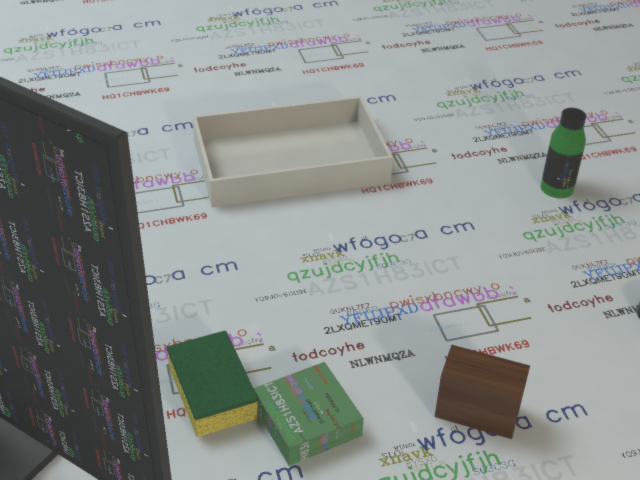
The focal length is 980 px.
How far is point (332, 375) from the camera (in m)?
0.978
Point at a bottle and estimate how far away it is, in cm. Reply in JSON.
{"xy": [564, 154], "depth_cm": 120.5}
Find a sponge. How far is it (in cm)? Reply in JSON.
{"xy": [212, 383], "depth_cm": 96.1}
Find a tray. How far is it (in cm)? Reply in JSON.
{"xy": [289, 148], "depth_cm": 131.2}
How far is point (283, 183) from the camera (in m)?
1.222
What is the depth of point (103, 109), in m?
1.377
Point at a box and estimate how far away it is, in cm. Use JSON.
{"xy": [308, 413], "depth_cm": 94.1}
